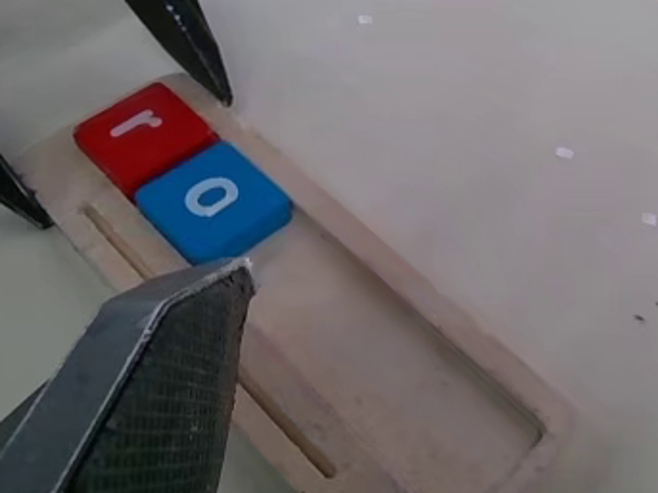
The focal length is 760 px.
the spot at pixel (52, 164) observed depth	0.223m.
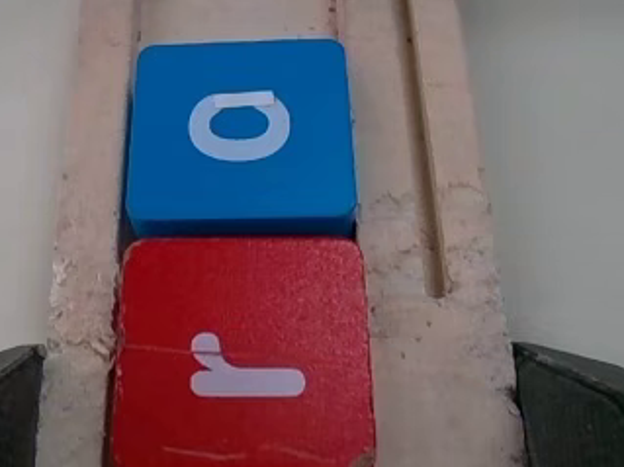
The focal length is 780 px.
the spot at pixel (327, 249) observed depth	0.103m.
